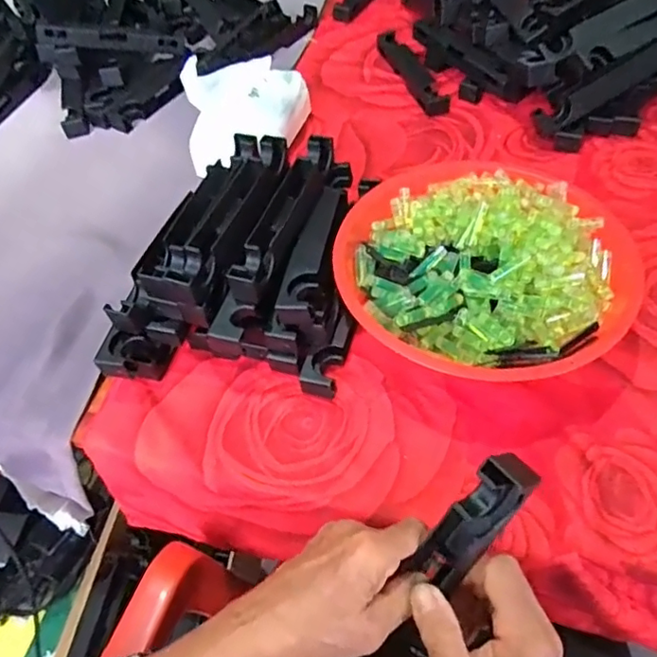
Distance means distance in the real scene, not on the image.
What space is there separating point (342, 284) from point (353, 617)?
10.36 inches

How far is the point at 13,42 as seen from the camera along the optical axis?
0.843m

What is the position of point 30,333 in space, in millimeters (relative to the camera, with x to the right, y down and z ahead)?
(-289, 5, 551)

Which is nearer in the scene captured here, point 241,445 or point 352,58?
point 241,445

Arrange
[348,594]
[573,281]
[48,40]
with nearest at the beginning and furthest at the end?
[348,594], [573,281], [48,40]

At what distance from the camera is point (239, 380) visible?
0.514 metres

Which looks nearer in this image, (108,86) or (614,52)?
(614,52)

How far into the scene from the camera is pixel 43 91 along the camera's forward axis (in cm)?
86.1

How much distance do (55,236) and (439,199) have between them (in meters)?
0.418

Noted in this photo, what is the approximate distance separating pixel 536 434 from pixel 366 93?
0.539 metres

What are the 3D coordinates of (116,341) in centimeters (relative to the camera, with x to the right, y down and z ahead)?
(-18.5, 1.1, 49.6)

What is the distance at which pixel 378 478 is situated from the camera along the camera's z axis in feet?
1.479

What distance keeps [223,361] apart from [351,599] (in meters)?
0.278

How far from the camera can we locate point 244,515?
50.5 cm

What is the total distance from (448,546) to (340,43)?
78.9 cm

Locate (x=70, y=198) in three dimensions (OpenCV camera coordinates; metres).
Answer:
(-0.302, -0.153, 0.666)

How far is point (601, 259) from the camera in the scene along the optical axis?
1.624ft

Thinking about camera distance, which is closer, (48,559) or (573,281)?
(573,281)

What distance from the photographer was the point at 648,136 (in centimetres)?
68.9

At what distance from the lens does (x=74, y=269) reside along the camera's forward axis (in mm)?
595

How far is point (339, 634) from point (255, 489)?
0.175 metres

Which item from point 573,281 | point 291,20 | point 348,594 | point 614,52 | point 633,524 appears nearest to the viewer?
point 348,594

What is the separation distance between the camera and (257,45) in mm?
870
